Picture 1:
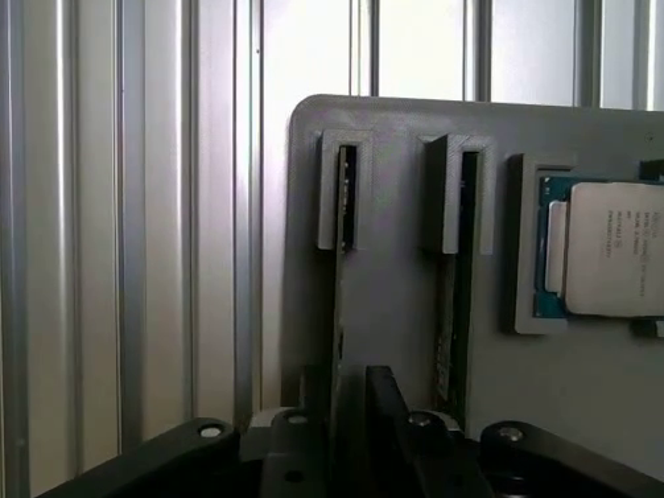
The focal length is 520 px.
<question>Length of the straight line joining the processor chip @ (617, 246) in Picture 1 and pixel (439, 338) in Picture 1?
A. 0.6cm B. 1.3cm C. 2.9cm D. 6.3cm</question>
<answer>D</answer>
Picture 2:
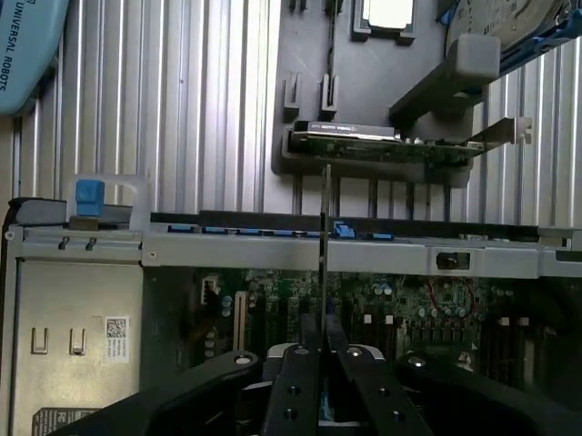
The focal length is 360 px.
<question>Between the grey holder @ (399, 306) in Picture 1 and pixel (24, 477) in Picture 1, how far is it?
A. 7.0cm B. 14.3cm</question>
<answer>B</answer>
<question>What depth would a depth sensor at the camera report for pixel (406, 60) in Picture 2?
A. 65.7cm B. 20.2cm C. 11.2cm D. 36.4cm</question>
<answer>D</answer>
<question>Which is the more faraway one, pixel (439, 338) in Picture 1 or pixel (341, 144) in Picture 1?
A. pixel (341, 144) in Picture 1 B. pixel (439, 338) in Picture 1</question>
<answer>B</answer>
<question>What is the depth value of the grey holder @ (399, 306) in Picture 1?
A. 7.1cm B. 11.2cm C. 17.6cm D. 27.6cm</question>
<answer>C</answer>
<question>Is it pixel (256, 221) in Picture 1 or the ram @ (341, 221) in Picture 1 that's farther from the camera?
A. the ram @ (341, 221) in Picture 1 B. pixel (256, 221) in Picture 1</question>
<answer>B</answer>
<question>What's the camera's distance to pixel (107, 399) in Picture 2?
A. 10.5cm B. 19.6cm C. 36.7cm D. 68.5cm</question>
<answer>B</answer>
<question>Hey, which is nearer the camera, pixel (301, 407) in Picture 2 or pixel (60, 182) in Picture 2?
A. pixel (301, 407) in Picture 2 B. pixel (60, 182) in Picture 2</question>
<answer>A</answer>
